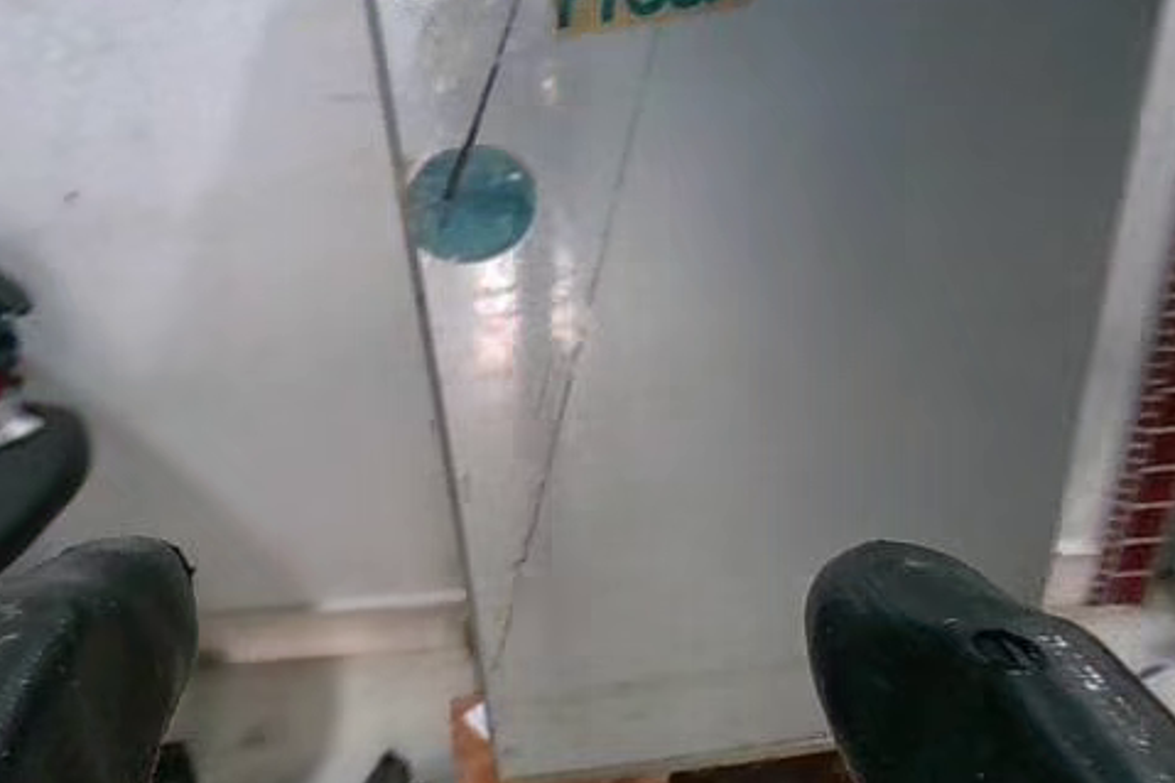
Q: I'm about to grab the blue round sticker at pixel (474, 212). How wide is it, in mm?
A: 75 millimeters wide.
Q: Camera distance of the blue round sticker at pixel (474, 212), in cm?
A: It's roughly 60.3 centimeters from the lens.
